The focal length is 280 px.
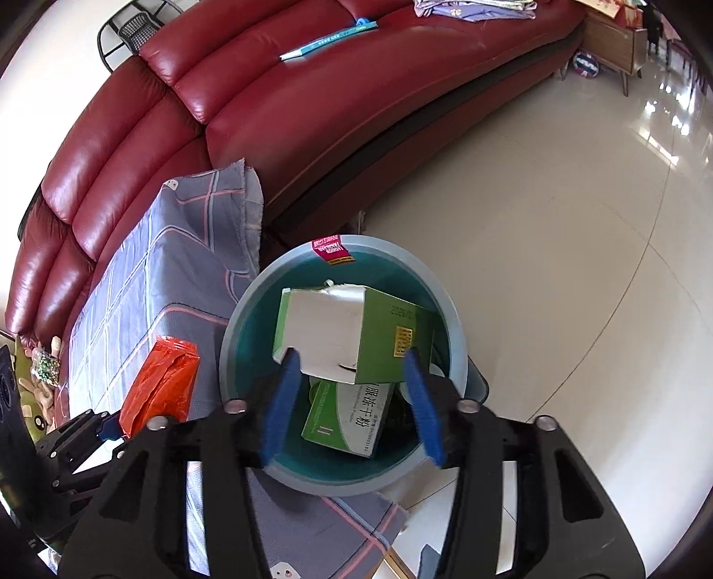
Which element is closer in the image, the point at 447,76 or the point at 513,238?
the point at 447,76

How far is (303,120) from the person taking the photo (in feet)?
1.469

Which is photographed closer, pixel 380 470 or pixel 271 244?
pixel 380 470

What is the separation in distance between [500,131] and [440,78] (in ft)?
1.454

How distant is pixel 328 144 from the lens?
46.2 cm

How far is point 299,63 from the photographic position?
1.849 ft

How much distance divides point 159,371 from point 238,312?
0.139 metres

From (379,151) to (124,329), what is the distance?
588 mm

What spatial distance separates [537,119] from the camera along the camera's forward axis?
0.708 metres

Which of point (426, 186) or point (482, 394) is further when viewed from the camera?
point (426, 186)

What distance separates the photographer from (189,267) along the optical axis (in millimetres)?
311

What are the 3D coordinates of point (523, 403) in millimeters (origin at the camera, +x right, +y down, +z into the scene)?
(373, 254, 475)

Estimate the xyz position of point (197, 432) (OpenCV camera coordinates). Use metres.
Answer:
(-0.050, 0.046, 0.068)

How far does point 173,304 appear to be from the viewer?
25.2cm

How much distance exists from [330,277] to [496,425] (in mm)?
254

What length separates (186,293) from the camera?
0.910ft

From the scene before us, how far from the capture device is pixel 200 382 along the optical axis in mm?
220

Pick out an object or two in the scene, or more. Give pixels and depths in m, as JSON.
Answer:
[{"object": "green-and-white carton", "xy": [347, 418], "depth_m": 0.244}, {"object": "teal bin", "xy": [450, 313], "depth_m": 0.193}, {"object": "torn green box", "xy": [356, 333], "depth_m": 0.176}]
